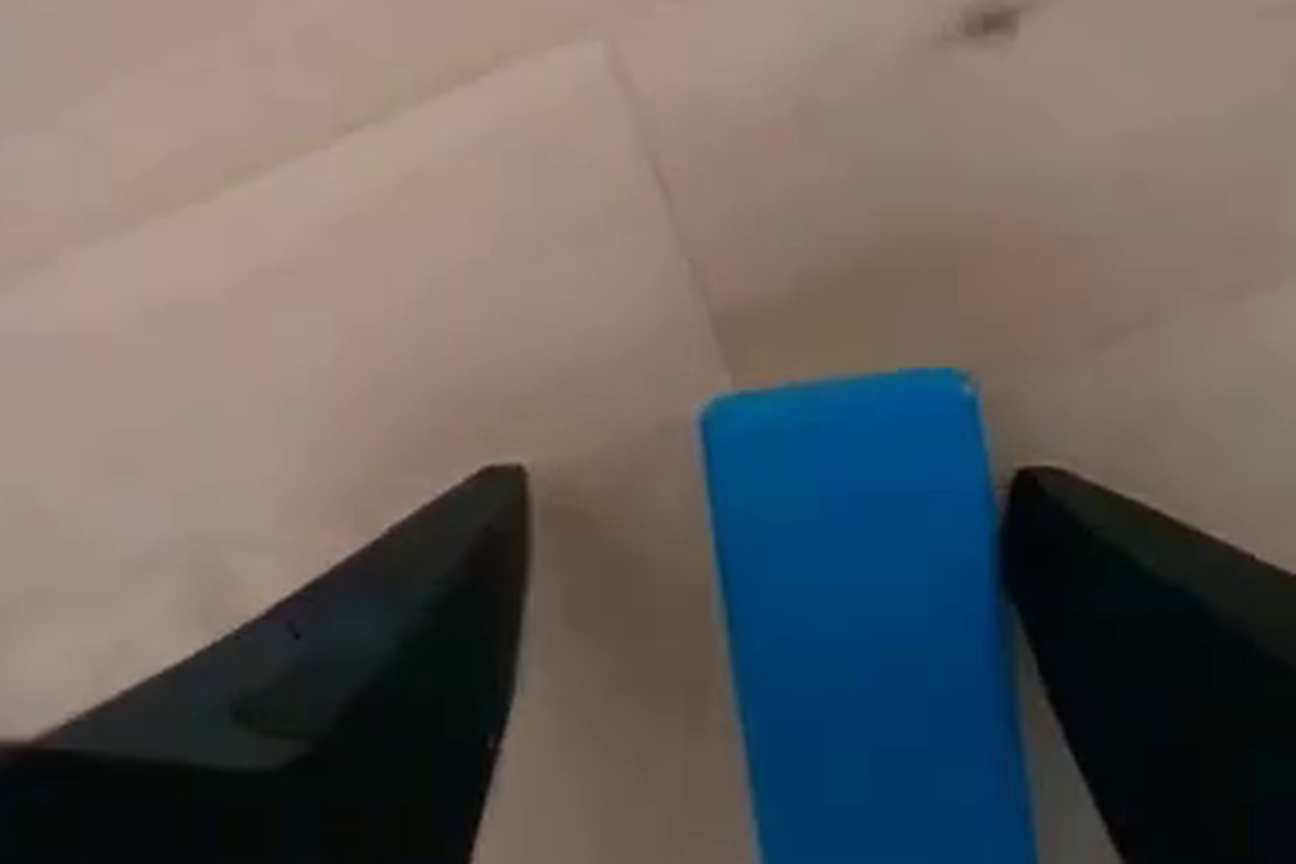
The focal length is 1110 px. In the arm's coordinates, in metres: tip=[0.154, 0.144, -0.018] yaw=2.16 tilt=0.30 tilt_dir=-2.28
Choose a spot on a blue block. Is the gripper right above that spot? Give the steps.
Blue block: pixel (855, 634)
Spot straight below the gripper: (767, 529)
Gap right in the image ≈ 0.007 m
Gap up in the image ≈ -0.004 m
Image right, in the arm's axes = (cos(yaw), sin(yaw)) = (cos(2.16), sin(2.16)) = (-0.556, 0.831)
Image up, in the arm's axes = (-sin(yaw), cos(yaw)) = (-0.831, -0.556)
Move = gap right × image right + gap up × image up = 0.007 × (-0.556, 0.831) + (-0.004) × (-0.831, -0.556) = (-0.001, 0.008) m
New position = tip + move = (0.154, 0.144) + (-0.001, 0.008) = (0.153, 0.152) m
Length of the move = √((-0.001)² + 0.008²) = 0.008 m
Lined up (within 0.02 m)? 0.008 < 0.02, so yes
